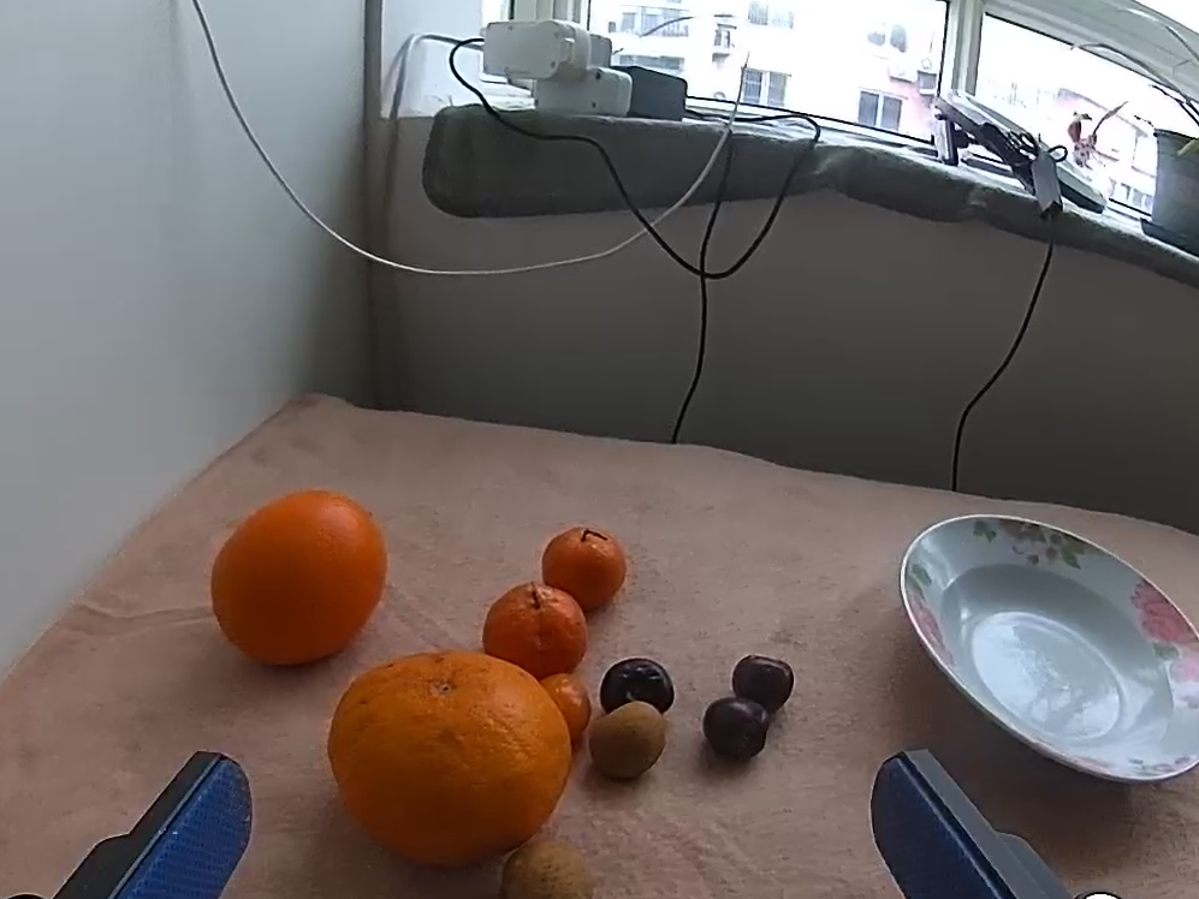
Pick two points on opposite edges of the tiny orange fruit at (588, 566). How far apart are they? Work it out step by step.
Actual size: about 3.6 cm
Edges: (552, 540), (619, 588)
Size in the image = sqrt((619 - 552)^2 + (588 - 540)^2) = 82 px
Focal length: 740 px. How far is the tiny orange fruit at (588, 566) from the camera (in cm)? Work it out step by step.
Depth = focal length * actual size / size in the image = 740 * 3.6 / 82 = 32.5 cm
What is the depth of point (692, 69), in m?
1.10
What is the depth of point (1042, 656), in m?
0.30
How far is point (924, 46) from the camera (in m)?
0.98
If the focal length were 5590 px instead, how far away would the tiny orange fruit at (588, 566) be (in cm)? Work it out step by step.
Depth = focal length * actual size / size in the image = 5590 * 3.6 / 82 = 245.4 cm
